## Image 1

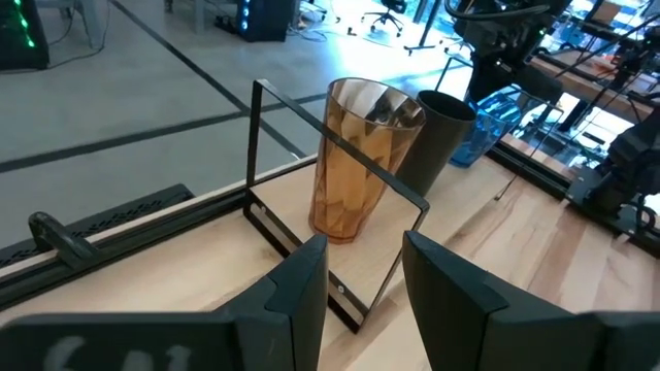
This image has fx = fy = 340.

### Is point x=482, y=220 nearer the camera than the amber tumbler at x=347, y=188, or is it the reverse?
amber tumbler at x=347, y=188

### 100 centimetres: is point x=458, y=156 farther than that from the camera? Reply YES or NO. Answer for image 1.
NO.

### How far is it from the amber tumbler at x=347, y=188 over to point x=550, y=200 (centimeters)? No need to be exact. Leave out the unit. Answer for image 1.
52

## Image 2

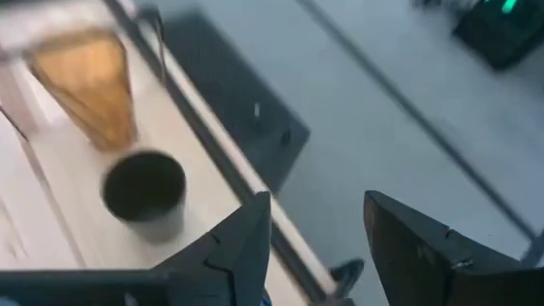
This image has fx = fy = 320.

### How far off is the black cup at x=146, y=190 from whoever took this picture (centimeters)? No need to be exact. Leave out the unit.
39

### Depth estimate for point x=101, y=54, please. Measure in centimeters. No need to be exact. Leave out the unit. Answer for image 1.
221

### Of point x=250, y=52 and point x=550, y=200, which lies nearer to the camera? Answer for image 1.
point x=550, y=200

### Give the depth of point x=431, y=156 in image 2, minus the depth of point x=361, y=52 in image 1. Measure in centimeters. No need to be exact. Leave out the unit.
-201

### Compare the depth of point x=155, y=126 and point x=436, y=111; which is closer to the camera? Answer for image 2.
point x=155, y=126

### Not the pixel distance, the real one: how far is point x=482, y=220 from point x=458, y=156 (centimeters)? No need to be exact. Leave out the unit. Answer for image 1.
12

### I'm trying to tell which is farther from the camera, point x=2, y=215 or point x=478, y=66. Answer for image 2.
point x=478, y=66

